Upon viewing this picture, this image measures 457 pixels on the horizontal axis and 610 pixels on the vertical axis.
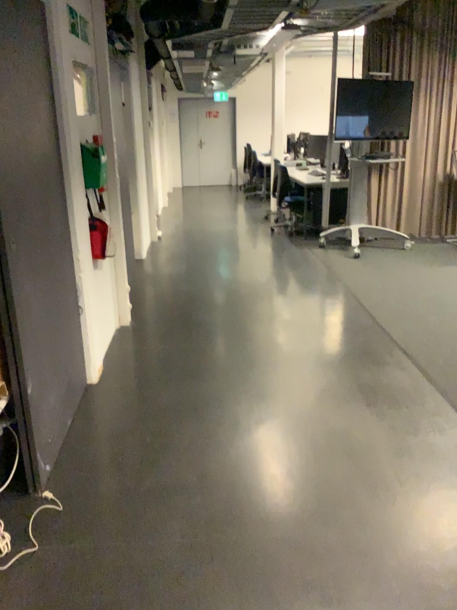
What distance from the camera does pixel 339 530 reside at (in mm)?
2122

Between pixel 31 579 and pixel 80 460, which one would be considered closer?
pixel 31 579

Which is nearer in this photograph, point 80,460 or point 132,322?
point 80,460

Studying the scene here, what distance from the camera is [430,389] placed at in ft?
10.5

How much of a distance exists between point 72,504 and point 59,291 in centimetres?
97

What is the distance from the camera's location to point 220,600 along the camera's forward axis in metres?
1.81

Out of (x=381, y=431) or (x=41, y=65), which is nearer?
(x=41, y=65)

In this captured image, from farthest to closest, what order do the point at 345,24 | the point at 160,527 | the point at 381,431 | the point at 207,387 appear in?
the point at 345,24
the point at 207,387
the point at 381,431
the point at 160,527

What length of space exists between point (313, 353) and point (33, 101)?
7.63ft

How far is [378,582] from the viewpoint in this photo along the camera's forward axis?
1876 mm

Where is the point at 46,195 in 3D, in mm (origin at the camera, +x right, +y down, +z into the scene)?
(-813, -489, 2472)

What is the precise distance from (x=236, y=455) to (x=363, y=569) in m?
0.83

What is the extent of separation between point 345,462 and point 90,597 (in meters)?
1.24

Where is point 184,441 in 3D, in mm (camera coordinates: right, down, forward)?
(-218, 673, 2729)

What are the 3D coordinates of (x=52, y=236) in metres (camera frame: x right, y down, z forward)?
(-0.81, -0.31, 2.54)

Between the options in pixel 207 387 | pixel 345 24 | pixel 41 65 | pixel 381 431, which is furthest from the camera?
pixel 345 24

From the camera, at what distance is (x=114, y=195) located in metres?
3.95

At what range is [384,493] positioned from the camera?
7.62 ft

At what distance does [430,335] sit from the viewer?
4001 millimetres

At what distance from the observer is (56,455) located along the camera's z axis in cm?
259

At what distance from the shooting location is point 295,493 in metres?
2.33

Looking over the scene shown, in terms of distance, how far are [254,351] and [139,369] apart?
79cm

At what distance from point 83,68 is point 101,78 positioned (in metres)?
0.40
